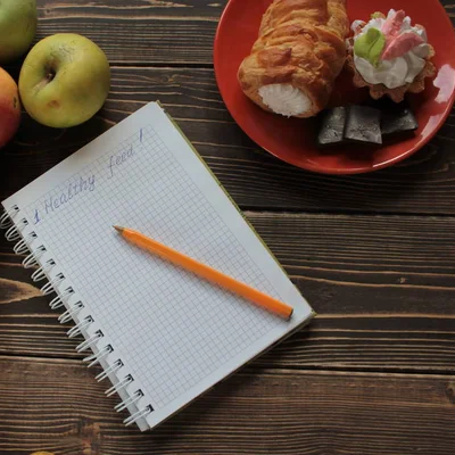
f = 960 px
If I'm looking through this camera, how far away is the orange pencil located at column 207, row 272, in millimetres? Roughly 722 mm.
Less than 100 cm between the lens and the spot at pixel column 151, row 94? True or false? True.
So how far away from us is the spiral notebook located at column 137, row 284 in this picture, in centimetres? 73.1 cm or so.
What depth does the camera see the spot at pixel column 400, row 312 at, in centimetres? About 73.0 cm.
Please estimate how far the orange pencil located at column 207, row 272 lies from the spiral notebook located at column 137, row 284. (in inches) About 2.1 in.
